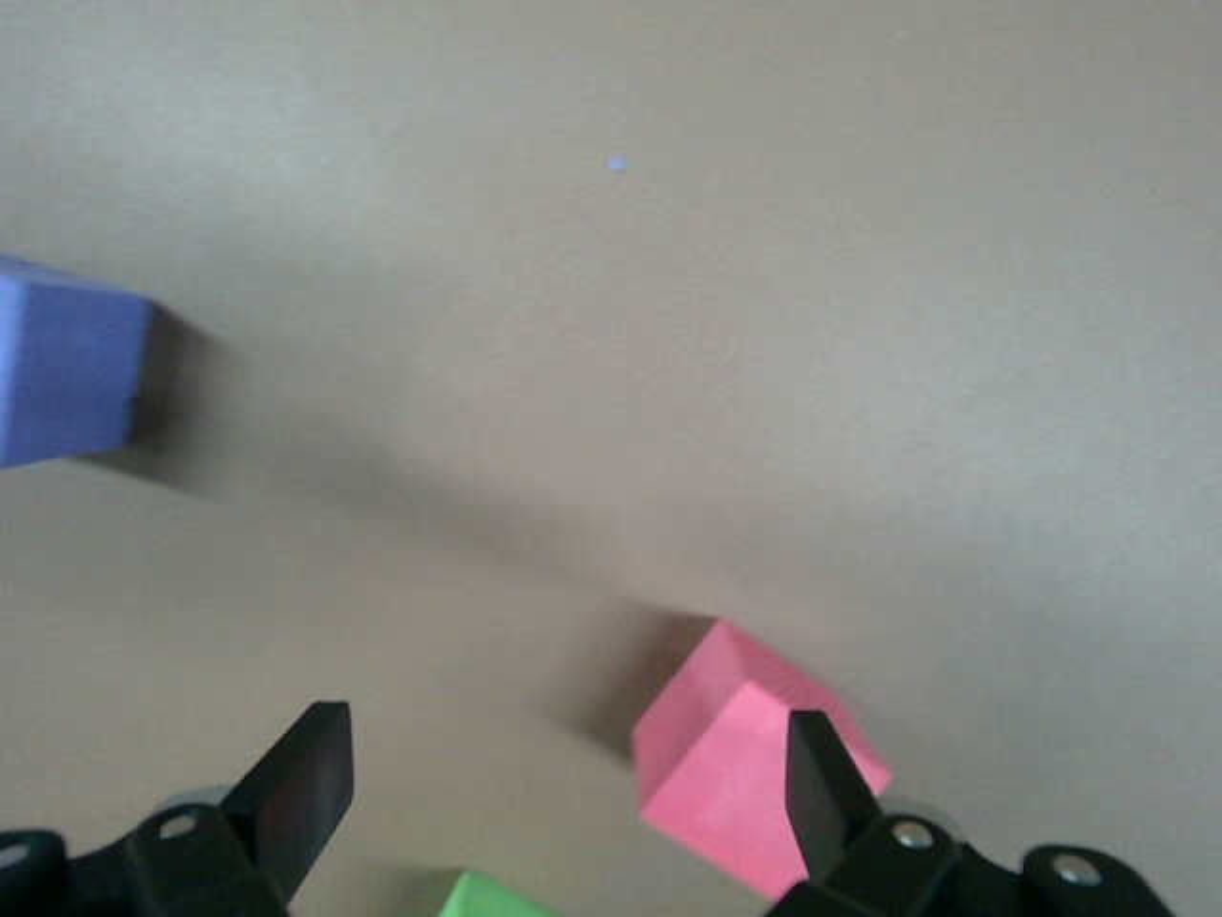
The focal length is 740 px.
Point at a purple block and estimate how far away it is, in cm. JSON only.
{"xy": [73, 333], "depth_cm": 24.1}
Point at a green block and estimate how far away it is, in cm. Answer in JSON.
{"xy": [482, 889], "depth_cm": 30.5}
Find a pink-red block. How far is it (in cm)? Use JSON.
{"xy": [711, 736], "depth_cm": 23.8}
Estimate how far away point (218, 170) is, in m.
0.267
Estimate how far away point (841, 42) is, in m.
0.260
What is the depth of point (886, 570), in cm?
29.0
